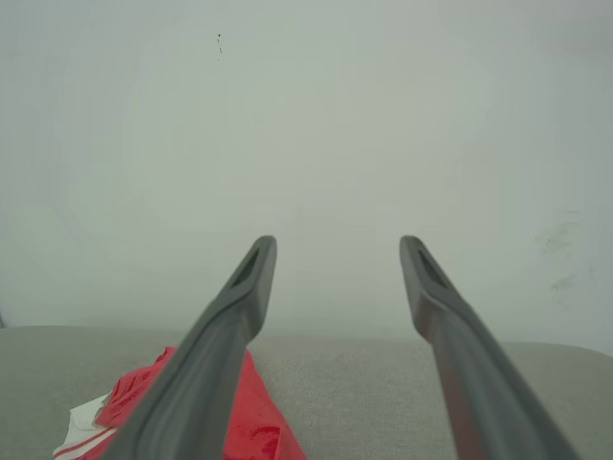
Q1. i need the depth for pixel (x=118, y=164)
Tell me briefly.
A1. Pixel (x=118, y=164) is at a depth of 71.4 centimetres.

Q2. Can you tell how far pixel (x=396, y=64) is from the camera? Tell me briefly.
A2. From the lens, pixel (x=396, y=64) is about 54.4 centimetres away.

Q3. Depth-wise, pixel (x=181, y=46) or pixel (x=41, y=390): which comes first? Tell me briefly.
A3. Of pixel (x=181, y=46) and pixel (x=41, y=390), the camera is closer to pixel (x=41, y=390).

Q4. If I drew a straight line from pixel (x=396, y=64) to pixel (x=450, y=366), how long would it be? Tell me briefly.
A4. Going straight from pixel (x=396, y=64) to pixel (x=450, y=366) covers 59.3 centimetres.

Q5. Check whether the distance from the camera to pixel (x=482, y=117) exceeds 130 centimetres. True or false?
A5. false

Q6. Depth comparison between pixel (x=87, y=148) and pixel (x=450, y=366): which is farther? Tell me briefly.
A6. Of the two, pixel (x=87, y=148) and pixel (x=450, y=366), the farther is pixel (x=87, y=148).

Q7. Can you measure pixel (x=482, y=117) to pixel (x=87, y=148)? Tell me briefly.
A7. The segment joining pixel (x=482, y=117) and pixel (x=87, y=148) has a length of 82.6 centimetres.

